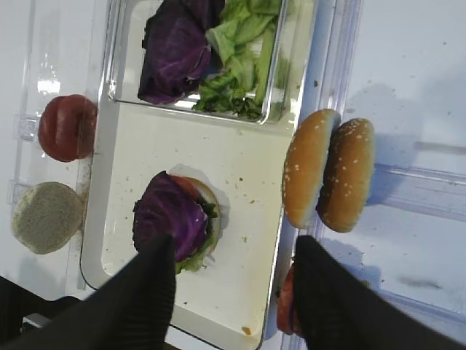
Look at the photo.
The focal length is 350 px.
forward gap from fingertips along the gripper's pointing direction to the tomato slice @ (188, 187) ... 0.239 meters
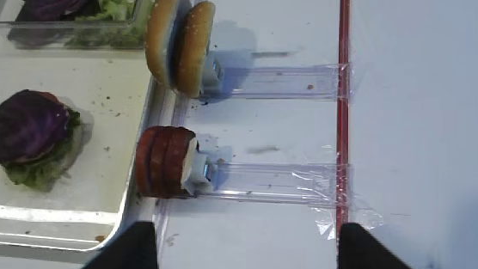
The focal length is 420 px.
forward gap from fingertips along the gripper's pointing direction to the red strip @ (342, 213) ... 0.218 meters
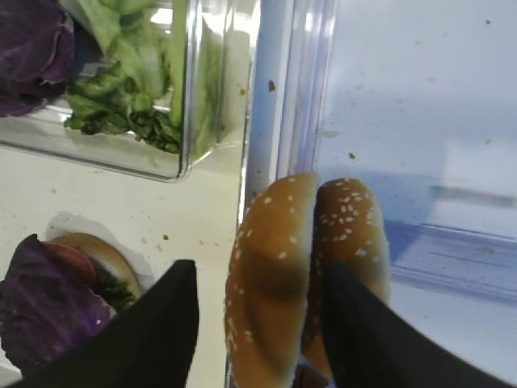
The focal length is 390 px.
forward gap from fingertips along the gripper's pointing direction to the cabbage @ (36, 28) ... 0.133 meters
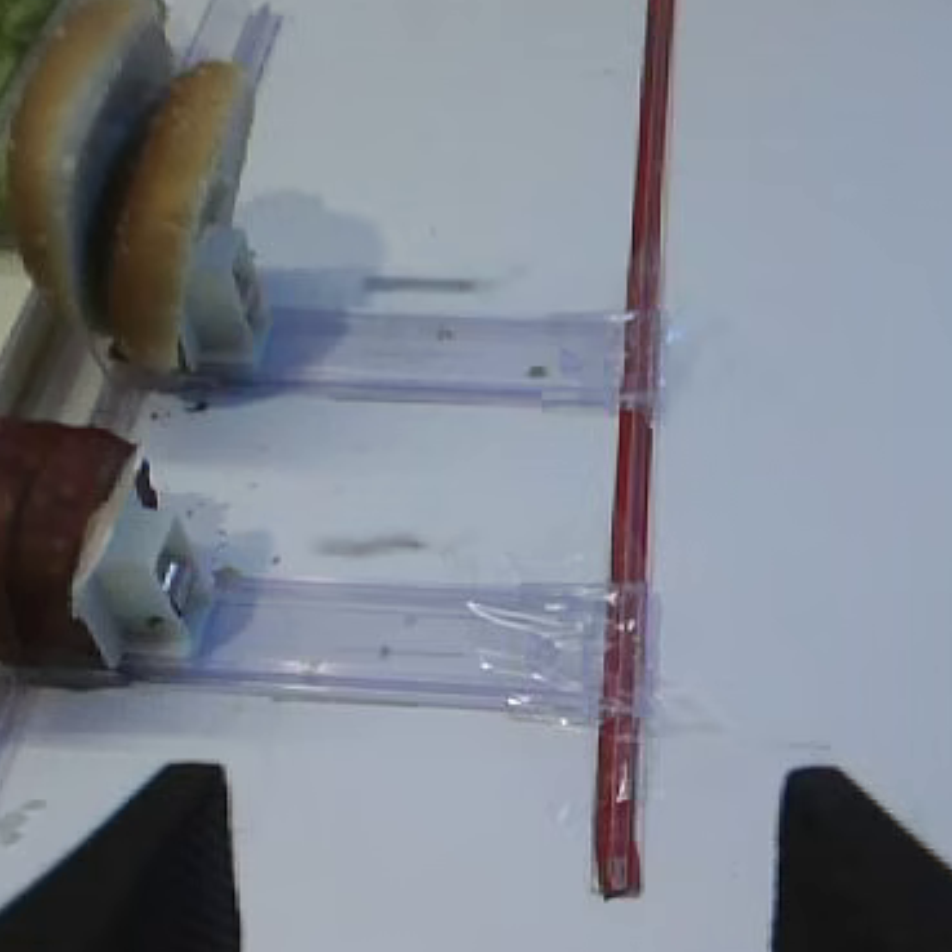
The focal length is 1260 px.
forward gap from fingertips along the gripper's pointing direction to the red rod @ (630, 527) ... 0.243 meters
